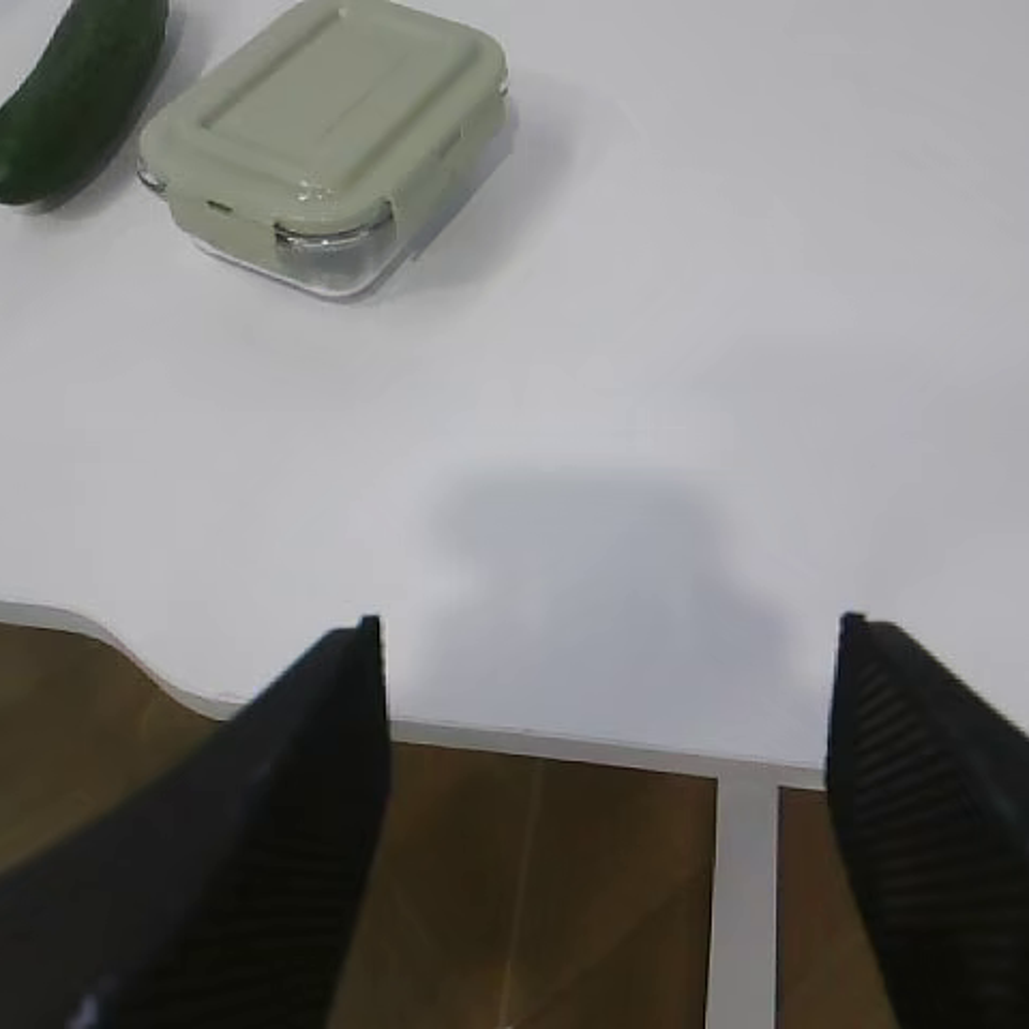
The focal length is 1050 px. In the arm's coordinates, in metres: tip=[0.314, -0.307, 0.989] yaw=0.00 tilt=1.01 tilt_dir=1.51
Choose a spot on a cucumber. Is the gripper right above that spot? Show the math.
Cucumber: at (67, 116)
Going straight down, the gripper lands at: (533, 974)
Offset right in the image ≈ -0.196 m
Offset up in the image ≈ 0.318 m
Image right, in the arm's axes = (cos(yaw), sin(yaw)) = (cos(0.00), sin(0.00)) = (1.000, 0.000)
Image up, in the arm's axes = (-sin(yaw), cos(yaw)) = (0.000, 1.000)
Move = offset right * image right + offset up * image up = -0.196 * (1.000, 0.000) + 0.318 * (0.000, 1.000) = (-0.196, 0.318) m
Target = tip + move = (0.314, -0.307) + (-0.196, 0.318) = (0.118, 0.011) m
Distance to move = sqrt((-0.196)^2 + 0.318^2) = 0.374 m
Lined up (within 0.02 m)? 0.374 >= 0.02, so no
